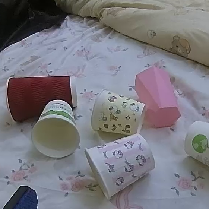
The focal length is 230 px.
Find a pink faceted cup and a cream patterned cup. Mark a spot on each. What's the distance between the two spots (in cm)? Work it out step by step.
Pink faceted cup: pixel (157, 98), depth ≈ 35.8 cm
Cream patterned cup: pixel (116, 113), depth ≈ 33.3 cm
Gap across the image ≈ 6.8 cm
Depth gap = 35.8 - 33.3 = 2.5 cm
Total distance = √(gap across the image² + depth gap²) = √(6.8² + 2.5²) = 7.2 cm
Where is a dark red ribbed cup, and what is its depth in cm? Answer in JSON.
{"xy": [40, 98], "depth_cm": 38.3}
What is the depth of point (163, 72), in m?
0.406
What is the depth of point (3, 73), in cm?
53.2
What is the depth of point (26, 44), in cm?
65.1
